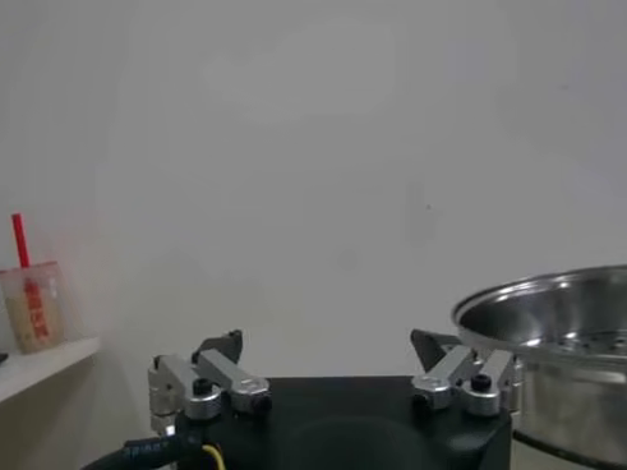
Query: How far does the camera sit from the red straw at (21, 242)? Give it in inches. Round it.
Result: 27 inches
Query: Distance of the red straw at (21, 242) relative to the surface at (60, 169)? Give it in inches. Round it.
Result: 5 inches
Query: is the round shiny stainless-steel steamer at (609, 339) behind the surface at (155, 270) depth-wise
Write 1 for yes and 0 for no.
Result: 0
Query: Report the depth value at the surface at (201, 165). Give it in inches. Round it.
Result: 27 inches
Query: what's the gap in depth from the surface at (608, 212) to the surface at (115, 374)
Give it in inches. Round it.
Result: 4 inches
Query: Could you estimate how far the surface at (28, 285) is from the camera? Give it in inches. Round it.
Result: 26 inches
